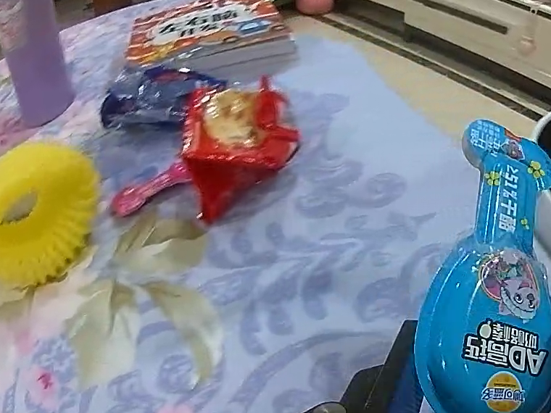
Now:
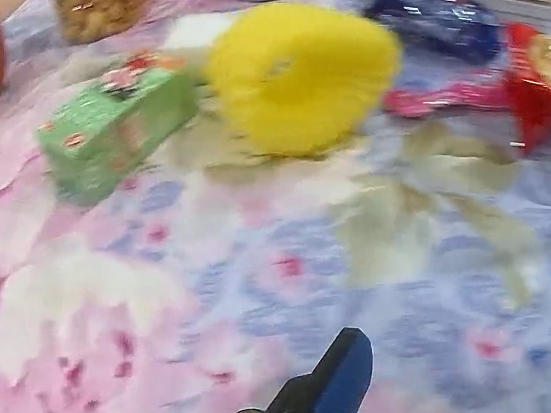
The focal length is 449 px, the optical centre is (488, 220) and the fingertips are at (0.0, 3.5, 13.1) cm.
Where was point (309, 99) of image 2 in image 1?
[43, 230]
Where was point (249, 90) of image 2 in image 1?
out of view
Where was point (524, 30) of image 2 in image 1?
[202, 95]
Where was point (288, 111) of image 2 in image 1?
[28, 248]
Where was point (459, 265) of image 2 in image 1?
[153, 351]
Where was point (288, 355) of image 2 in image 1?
out of view
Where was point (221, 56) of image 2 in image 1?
out of view
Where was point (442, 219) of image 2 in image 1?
[139, 310]
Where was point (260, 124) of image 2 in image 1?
[5, 268]
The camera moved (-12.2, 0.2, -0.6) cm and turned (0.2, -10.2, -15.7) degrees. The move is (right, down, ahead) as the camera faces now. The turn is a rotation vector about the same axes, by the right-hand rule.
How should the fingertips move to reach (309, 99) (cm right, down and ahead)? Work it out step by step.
Same point in image 1: (43, 230)
Lens distortion: too large to triangulate
Depth ≈ 18.8 cm
Right of the camera ≈ -8.2 cm
Down from the camera ≈ -5.5 cm
Offset = (right, down, depth) − fingertips = (-8.2, -5.5, 18.8) − (0.0, 3.5, 13.1) = (-8.2, -9.0, 5.7) cm
Is that point where the fingertips would close? no
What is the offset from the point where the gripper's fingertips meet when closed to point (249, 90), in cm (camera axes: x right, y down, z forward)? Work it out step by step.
Same point in image 1: out of view, so can't triangulate
Depth ≈ 16.4 cm
Right of the camera ≈ -10.1 cm
Down from the camera ≈ -5.4 cm
Offset = (right, down, depth) − fingertips = (-10.1, -5.4, 16.4) − (0.0, 3.5, 13.1) = (-10.1, -8.9, 3.3) cm
Is that point where the fingertips would close? no
